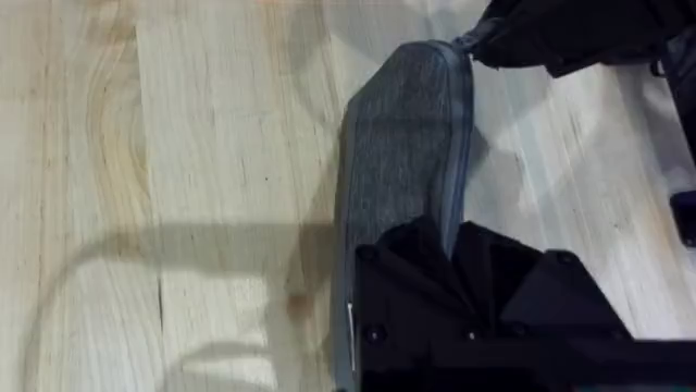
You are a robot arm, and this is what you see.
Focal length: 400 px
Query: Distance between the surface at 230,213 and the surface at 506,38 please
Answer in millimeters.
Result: They're about 192mm apart.
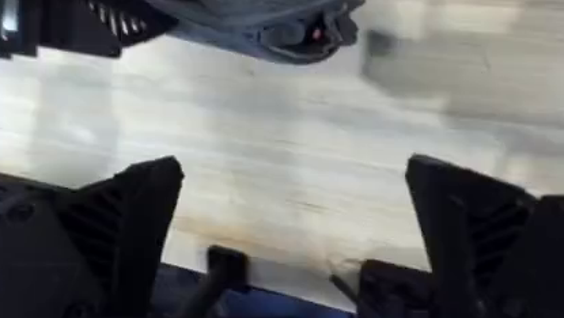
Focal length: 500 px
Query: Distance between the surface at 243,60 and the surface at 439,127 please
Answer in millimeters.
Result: They're about 183mm apart.
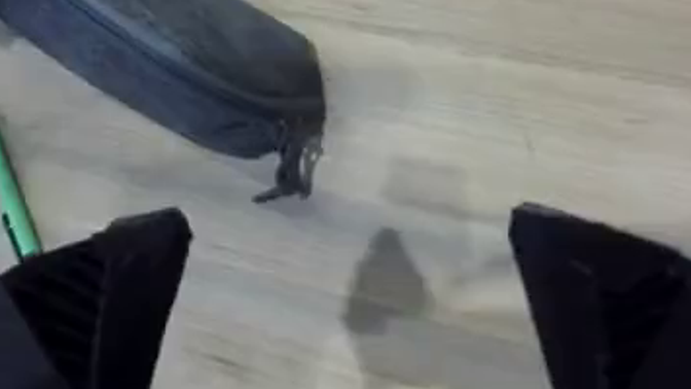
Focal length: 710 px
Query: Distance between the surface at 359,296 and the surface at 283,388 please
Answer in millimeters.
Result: They're about 67mm apart.
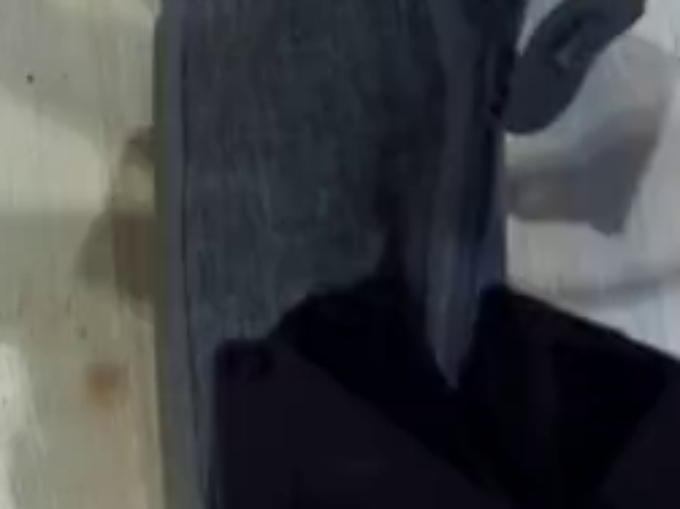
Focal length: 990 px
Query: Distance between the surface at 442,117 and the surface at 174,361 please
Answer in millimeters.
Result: They're about 102mm apart.
